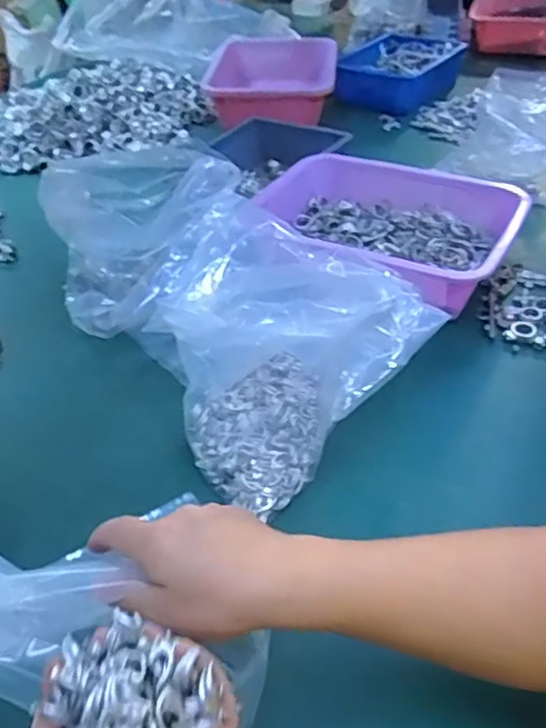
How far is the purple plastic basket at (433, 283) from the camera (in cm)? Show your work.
Edge pixels: (300, 161), (499, 266)
Real span ≈ 26.7 cm
Apparent span = √((499 - 300)² + (266 - 161)²) = 225 px
Focal length ≈ 640 px
Depth = focal length × real span / apparent span = 640 × 26.7 / 225 = 75.9 cm
